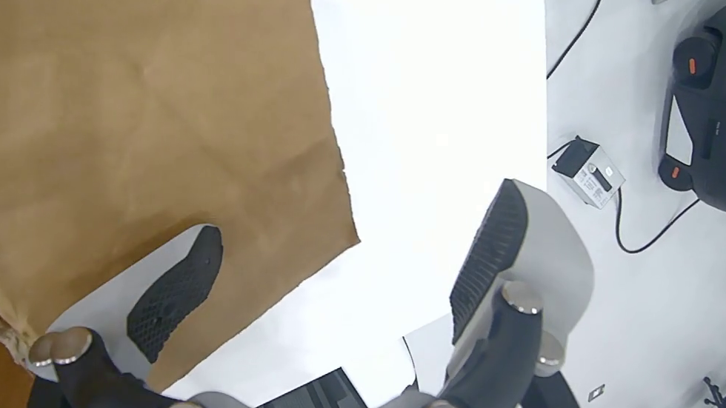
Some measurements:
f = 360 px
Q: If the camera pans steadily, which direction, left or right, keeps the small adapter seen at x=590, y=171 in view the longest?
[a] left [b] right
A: [b] right
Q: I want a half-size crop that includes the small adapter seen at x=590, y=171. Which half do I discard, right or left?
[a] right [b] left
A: [b] left
